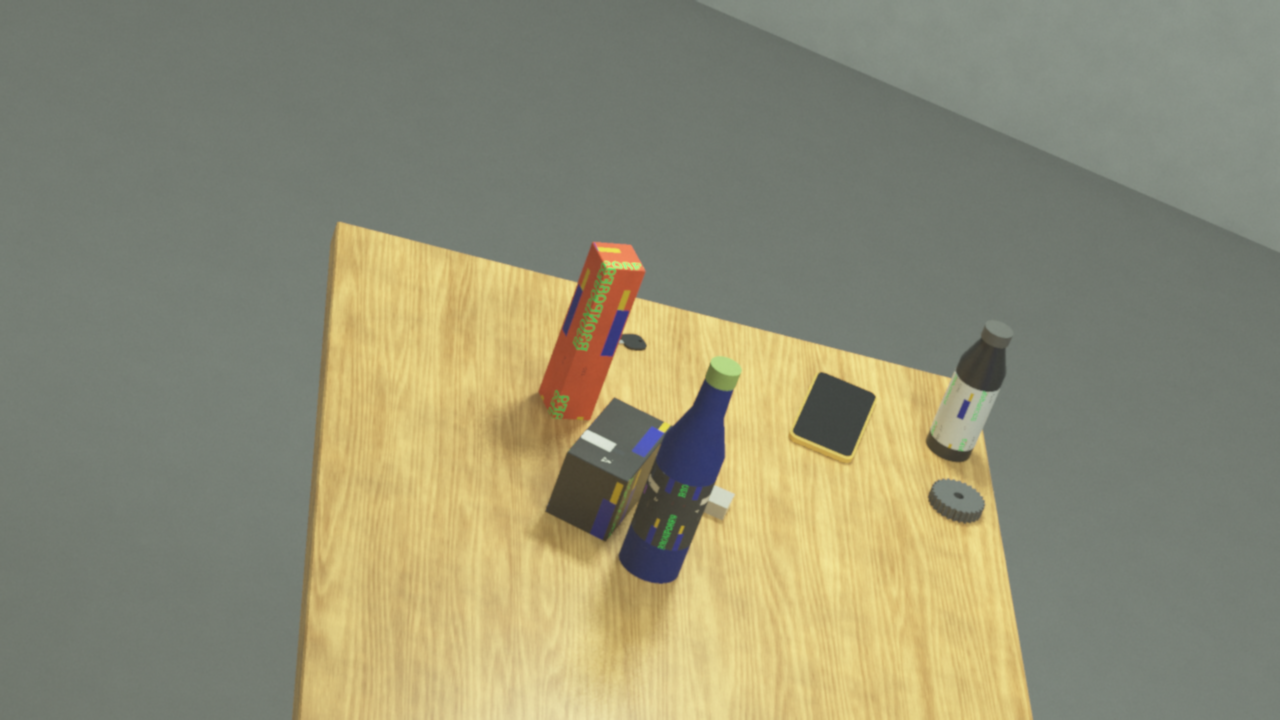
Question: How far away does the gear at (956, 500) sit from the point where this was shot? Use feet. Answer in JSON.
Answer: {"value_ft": 12.8}

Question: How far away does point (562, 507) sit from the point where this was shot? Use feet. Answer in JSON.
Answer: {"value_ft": 12.1}

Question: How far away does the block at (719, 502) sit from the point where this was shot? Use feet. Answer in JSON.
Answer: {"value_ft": 12.4}

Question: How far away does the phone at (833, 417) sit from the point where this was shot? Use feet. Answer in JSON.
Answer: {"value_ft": 13.1}

